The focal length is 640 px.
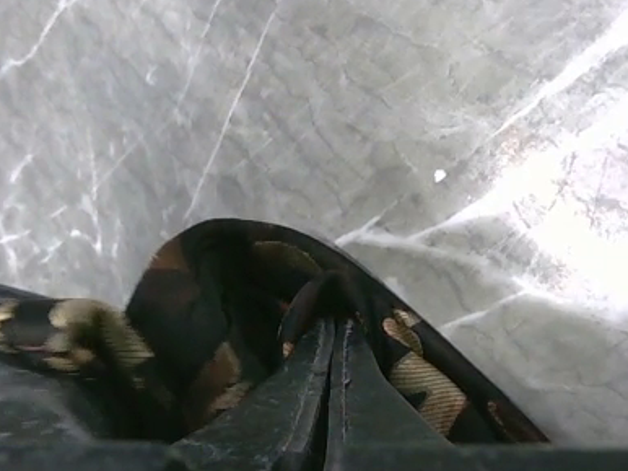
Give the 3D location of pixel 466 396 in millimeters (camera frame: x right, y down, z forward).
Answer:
(32, 34, 131)

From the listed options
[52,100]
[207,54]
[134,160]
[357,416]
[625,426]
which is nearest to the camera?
[357,416]

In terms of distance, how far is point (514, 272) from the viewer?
4.88 inches

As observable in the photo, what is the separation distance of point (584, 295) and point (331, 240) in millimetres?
64

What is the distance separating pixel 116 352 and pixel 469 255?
0.07 m

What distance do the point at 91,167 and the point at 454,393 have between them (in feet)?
0.55

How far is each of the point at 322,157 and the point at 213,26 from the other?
5.7 cm

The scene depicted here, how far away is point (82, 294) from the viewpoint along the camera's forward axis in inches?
10.11

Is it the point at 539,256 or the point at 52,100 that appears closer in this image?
the point at 539,256

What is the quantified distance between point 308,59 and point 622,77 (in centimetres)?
7.8

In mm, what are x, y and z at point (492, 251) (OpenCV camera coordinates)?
(36, 3, 127)

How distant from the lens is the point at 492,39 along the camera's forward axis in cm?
12.4

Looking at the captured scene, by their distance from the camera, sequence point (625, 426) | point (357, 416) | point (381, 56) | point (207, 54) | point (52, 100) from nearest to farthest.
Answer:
point (357, 416)
point (625, 426)
point (381, 56)
point (207, 54)
point (52, 100)

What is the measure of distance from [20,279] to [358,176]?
0.685ft

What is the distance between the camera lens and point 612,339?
0.11m

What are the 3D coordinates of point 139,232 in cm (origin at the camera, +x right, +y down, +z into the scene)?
(-5.9, -0.1, 22.3)

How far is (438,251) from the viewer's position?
13.6 centimetres

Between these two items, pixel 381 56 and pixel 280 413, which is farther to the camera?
pixel 381 56

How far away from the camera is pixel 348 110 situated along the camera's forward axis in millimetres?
152

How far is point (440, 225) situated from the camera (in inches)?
5.34

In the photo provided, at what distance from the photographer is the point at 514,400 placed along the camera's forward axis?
12.5cm

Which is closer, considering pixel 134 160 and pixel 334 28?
pixel 334 28

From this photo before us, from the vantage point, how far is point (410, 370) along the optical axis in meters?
0.13
